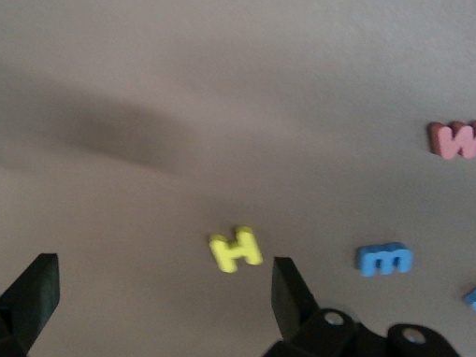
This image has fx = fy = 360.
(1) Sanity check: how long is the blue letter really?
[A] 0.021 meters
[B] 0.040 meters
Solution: [B] 0.040 meters
